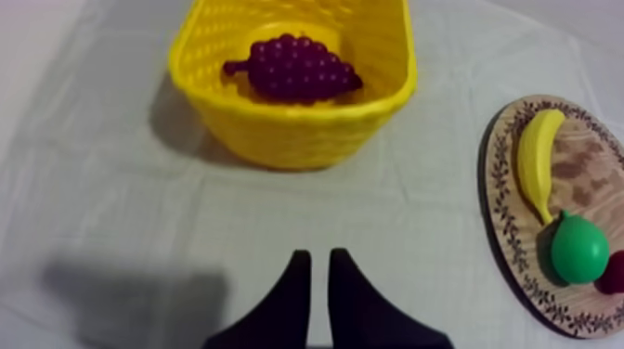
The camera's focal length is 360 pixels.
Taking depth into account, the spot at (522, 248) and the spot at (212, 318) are 12.5 inches apart.
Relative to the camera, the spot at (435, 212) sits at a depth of 13.5 inches.
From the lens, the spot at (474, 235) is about 13.3 inches away.
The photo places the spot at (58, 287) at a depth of 11.2 inches.
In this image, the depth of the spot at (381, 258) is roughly 12.4 inches.
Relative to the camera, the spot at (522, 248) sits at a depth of 13.0 inches.
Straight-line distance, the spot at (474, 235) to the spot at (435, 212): 2.0 inches.
